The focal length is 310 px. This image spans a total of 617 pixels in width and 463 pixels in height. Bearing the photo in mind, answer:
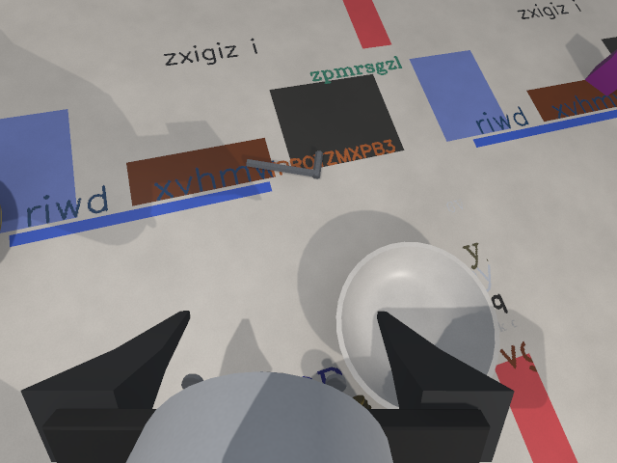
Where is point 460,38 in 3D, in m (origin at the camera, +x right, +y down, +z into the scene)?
(0.137, -0.174, 0.283)

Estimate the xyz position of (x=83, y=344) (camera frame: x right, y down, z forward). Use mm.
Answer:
(-127, 64, 178)

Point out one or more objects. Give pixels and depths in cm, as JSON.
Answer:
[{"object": "bowl", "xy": [419, 303], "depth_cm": 20.2}, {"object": "hex key", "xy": [291, 169], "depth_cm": 22.0}, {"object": "block", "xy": [604, 74], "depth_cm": 27.2}]

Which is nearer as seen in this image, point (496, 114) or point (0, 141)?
point (0, 141)

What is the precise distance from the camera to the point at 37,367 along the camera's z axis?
0.565ft

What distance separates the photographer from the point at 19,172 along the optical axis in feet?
0.667

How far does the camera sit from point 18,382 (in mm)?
169

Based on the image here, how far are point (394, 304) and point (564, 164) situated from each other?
0.189m

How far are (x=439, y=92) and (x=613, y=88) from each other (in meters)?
0.158

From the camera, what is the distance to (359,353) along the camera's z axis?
18.2 centimetres

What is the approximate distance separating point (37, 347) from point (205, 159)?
0.482ft

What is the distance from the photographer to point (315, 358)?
189 millimetres

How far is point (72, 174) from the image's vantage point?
20.7cm

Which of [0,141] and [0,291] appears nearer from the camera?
[0,291]

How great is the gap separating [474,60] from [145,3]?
11.14 inches

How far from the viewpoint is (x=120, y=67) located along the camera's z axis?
235mm

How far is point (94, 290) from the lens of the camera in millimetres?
187

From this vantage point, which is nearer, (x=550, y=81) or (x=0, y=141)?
(x=0, y=141)
